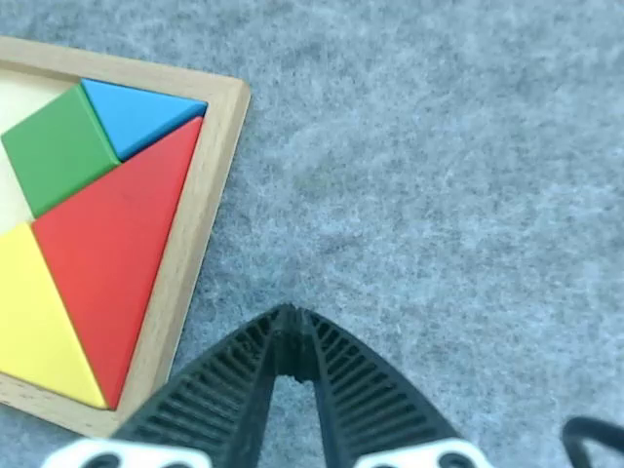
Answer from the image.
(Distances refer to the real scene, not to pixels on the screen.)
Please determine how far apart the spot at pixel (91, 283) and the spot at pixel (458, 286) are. I get 4.4 in.
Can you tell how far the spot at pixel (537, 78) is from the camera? 5.3 in or so.
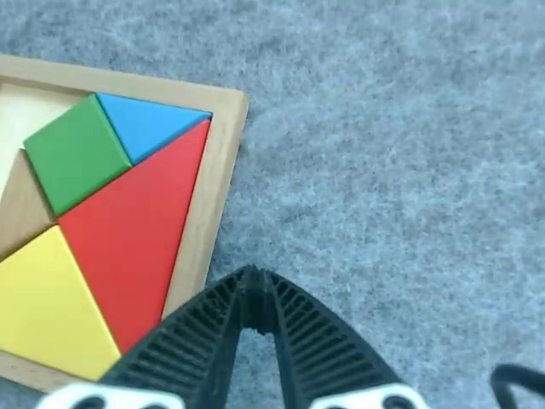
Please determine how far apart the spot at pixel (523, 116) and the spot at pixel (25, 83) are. I get 7.5 in.
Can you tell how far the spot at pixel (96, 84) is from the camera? 5.9 in or so.
